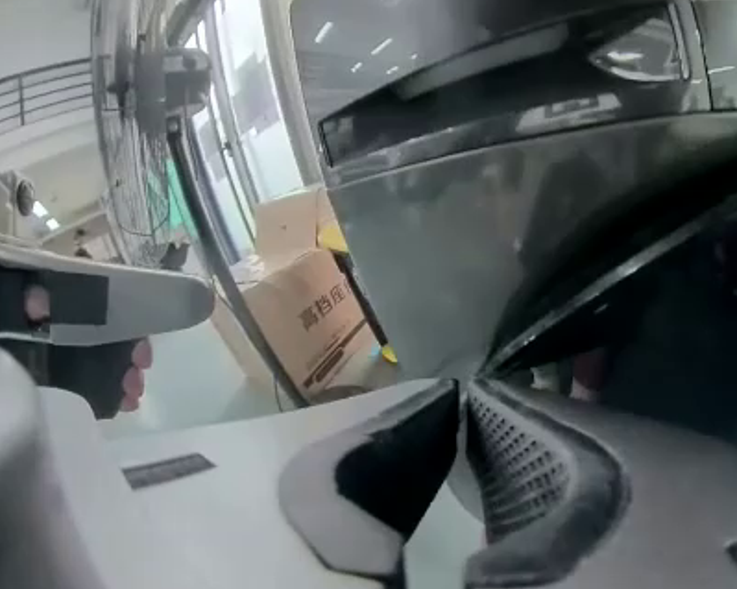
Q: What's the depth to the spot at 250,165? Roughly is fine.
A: The distance from the camera to the spot at 250,165 is 213 centimeters.
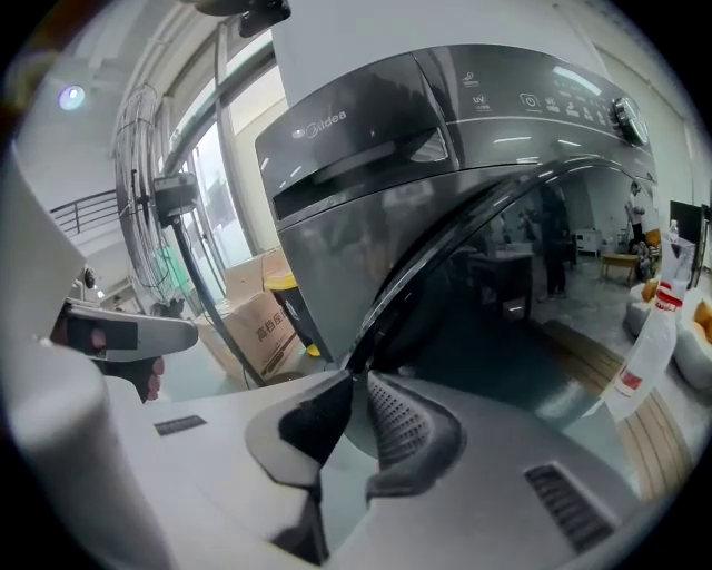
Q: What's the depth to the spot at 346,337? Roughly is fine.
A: The distance from the camera to the spot at 346,337 is 23 centimeters.
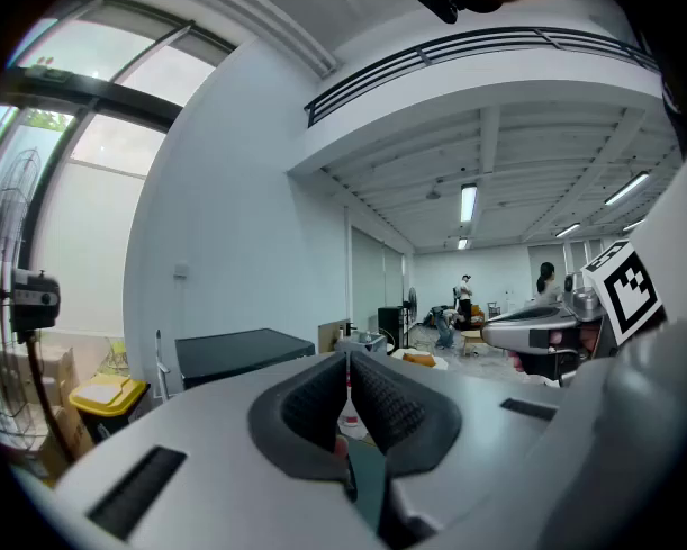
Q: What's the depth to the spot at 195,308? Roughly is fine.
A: The distance from the camera to the spot at 195,308 is 97 centimeters.
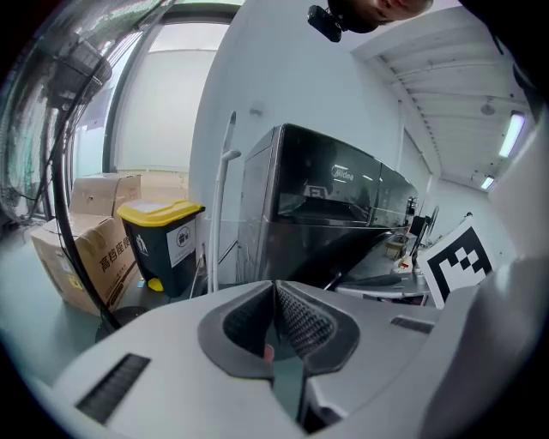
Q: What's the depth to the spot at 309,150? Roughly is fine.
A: The distance from the camera to the spot at 309,150 is 16 centimeters.
